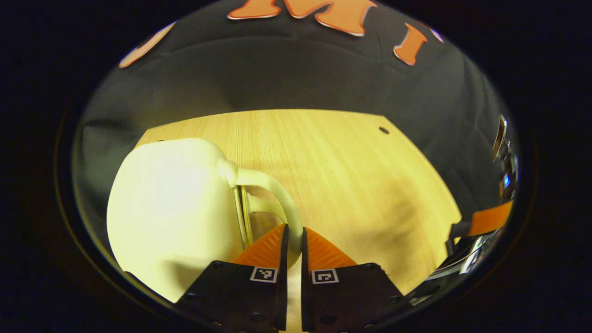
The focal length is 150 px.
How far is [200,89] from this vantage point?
0.999 ft

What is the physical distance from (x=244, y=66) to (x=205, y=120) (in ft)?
0.700

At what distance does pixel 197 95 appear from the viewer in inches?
12.34

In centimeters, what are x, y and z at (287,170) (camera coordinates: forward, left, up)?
(29.9, 1.4, -0.4)

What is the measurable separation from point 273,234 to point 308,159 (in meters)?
0.229

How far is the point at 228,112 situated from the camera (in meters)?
0.402

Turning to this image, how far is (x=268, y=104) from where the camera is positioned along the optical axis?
41.8cm

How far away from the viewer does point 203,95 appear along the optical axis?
1.061 ft

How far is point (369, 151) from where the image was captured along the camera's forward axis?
1.270 ft

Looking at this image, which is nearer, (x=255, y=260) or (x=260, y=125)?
(x=255, y=260)

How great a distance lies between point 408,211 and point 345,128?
1.104 feet

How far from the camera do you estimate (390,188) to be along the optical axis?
0.312 m

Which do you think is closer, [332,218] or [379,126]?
[332,218]

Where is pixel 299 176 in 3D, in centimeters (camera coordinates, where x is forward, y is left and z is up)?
(29.3, -0.9, -1.7)

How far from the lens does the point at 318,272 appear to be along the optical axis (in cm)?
6.3

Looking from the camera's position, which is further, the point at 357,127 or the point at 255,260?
the point at 357,127

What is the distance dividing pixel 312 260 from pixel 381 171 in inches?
13.57
